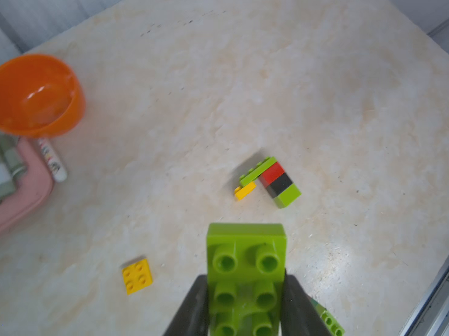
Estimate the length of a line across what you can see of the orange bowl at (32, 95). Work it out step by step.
True size ≈ 10.4 cm
Edges: (30, 54), (34, 138)
Apparent size = sqrt((34 - 30)^2 + (138 - 54)^2) = 84 px
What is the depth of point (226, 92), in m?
0.36
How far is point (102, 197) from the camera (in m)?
0.29
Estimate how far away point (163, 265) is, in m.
0.28
